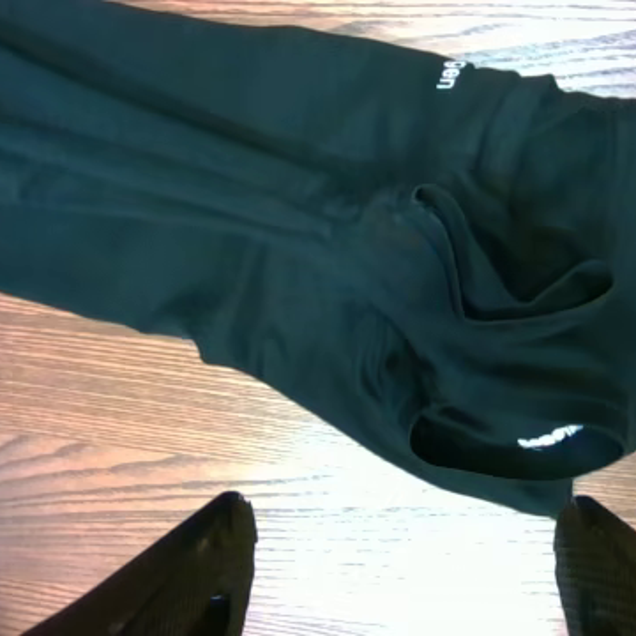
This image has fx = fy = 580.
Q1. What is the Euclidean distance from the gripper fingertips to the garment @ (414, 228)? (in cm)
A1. 24.7 cm in a straight line.

